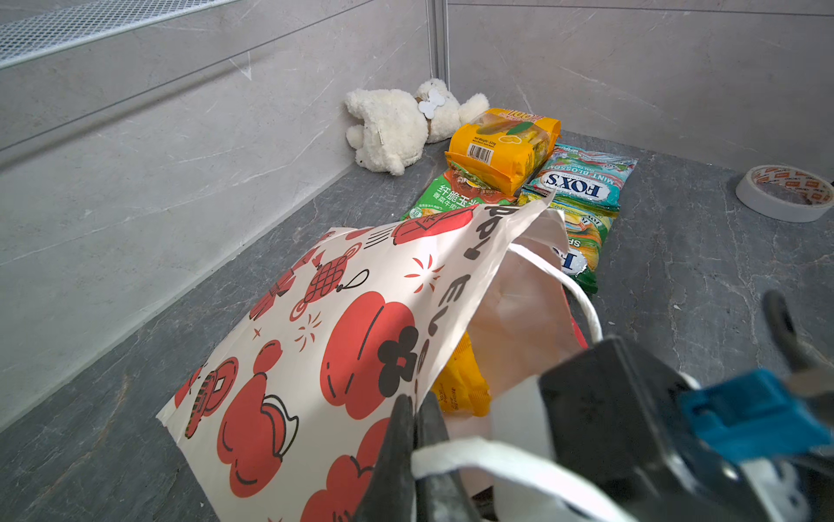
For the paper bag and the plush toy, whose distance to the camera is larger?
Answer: the plush toy
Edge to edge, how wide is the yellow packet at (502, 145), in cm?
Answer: 14 cm
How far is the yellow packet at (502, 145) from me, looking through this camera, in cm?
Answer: 47 cm
